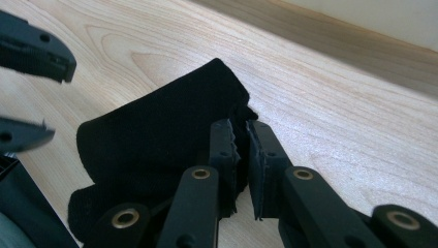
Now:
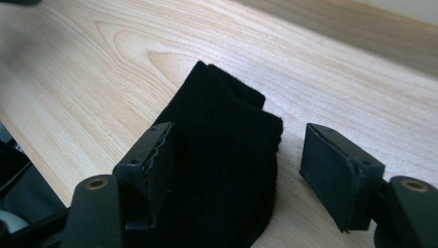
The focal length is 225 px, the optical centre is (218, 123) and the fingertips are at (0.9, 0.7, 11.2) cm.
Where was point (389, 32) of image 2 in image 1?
[341, 37]
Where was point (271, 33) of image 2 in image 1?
[240, 37]
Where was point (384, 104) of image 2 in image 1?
[335, 99]
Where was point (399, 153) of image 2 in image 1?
[346, 142]
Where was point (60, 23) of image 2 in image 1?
[53, 26]
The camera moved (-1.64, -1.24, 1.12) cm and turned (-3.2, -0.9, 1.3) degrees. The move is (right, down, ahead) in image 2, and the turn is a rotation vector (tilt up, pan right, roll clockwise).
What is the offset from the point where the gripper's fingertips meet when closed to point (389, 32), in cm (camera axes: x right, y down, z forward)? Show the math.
In image 1: (341, 37)
Lens distortion: small
Without the rotation = (341, 37) rotated by (3.2, 0.9, -1.3) degrees = (346, 18)
Shift in x = 346 - 389 = -43 px
Pixels from centre = 346 - 218 = 128 px
Depth = (focal length · move right - pixels from centre · move ahead) / shift = (225 · (-1.64) - 128 · 1.12) / (-43) = (-369 - 143.36) / (-43) = -512.36 / (-43) = 11.9 cm
Right of the camera ≈ 9.2 cm
Down from the camera ≈ -4.9 cm
Offset = (right, down, depth) - fingertips = (9.2, -4.9, 11.9) - (0.9, 0.7, 11.2) = (8.3, -5.6, 0.7) cm
Is that point where the fingertips would close? no
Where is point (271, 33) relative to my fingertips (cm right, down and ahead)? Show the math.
In image 1: (240, 37)
Lens distortion: small
Without the rotation = (240, 37) rotated by (3.2, 0.9, -1.3) degrees = (242, 22)
Shift in x = 242 - 271 = -29 px
Pixels from centre = 242 - 218 = 24 px
Depth = (focal length · move right - pixels from centre · move ahead) / shift = (225 · (-1.64) - 24 · 1.12) / (-29) = (-369 - 26.88) / (-29) = -395.88 / (-29) = 13.7 cm
Right of the camera = (x - centre x) · depth / focal length = (271 - 218) · 13.7 / 225 = 3.2 cm
Down from the camera = (y - centre y) · depth / focal length = (33 - 123) · 13.7 / 225 = -5.5 cm
Offset = (right, down, depth) - fingertips = (3.2, -5.5, 13.7) - (0.9, 0.7, 11.2) = (2.3, -6.2, 2.5) cm
Is that point where the fingertips would close? no
